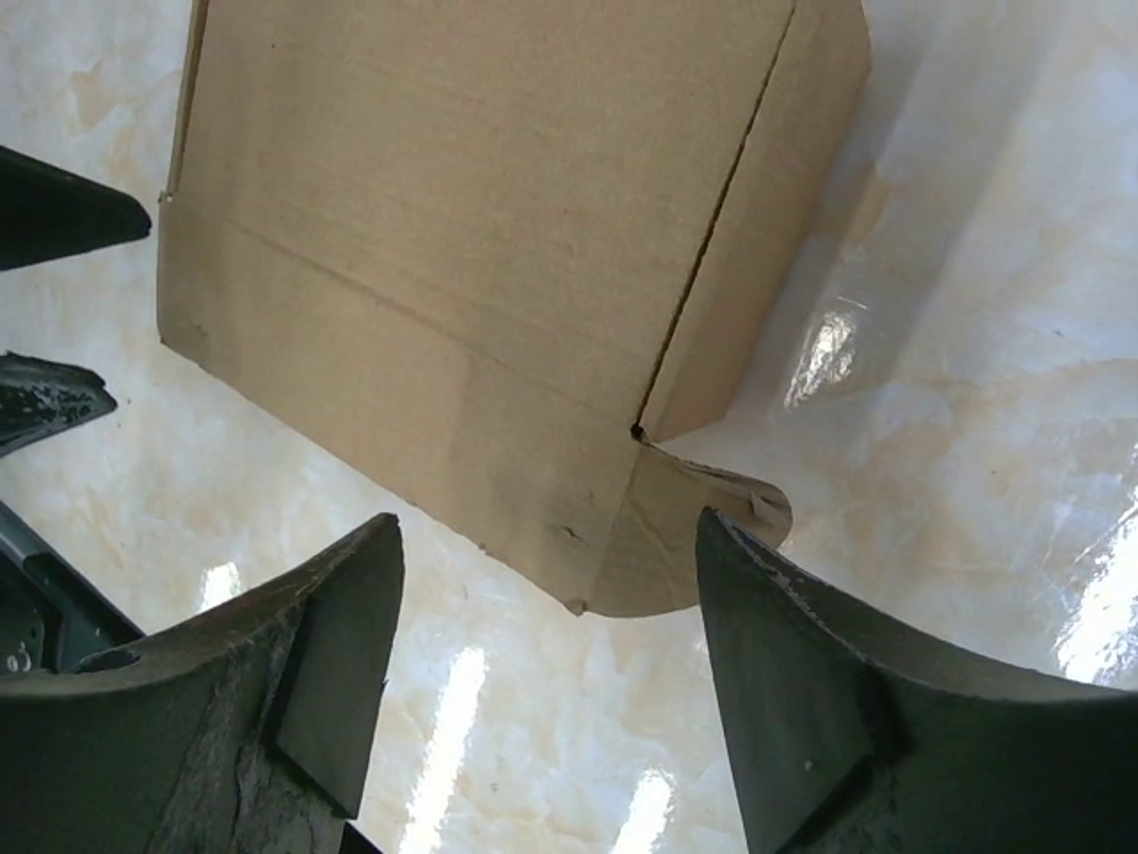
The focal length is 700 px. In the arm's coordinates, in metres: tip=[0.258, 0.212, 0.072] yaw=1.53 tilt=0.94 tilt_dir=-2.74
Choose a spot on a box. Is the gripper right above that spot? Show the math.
Box: at (484, 239)
Going straight down, the gripper lands at: (571, 521)
Gap right in the picture ≈ -0.021 m
Gap up in the picture ≈ 0.064 m
Picture right, in the arm's axes = (cos(yaw), sin(yaw)) = (cos(1.53), sin(1.53)) = (0.041, 0.999)
Picture up, in the arm's axes = (-sin(yaw), cos(yaw)) = (-0.999, 0.041)
Move = gap right × picture right + gap up × picture up = -0.021 × (0.041, 0.999) + 0.064 × (-0.999, 0.041) = (-0.065, -0.018) m
Goal = tip + move = (0.258, 0.212) + (-0.065, -0.018) = (0.193, 0.194) m
Distance to move = √((-0.065)² + (-0.018)²) = 0.067 m
Lined up (within 0.02 m)? 0.067 ≥ 0.02, so no
